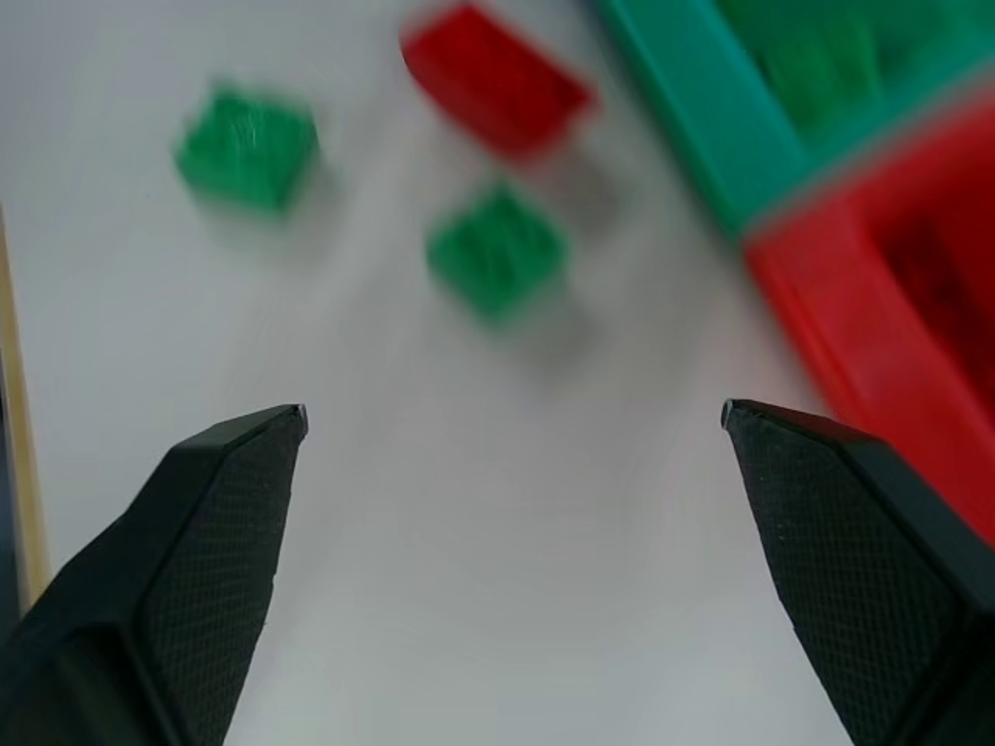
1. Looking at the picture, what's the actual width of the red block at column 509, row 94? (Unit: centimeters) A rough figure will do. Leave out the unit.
3
